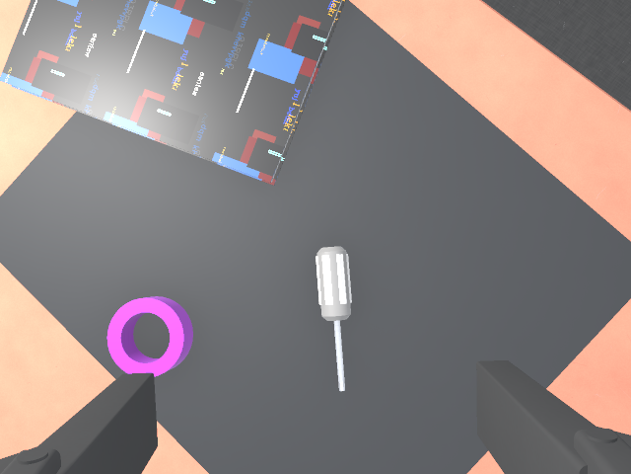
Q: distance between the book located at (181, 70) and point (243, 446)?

0.248 meters

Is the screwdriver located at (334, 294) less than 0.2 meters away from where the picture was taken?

No

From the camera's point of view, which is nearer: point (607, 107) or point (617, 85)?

Point (607, 107)

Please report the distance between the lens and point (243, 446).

0.368 meters

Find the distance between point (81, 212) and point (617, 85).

1.071 meters

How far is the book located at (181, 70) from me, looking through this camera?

0.371 meters

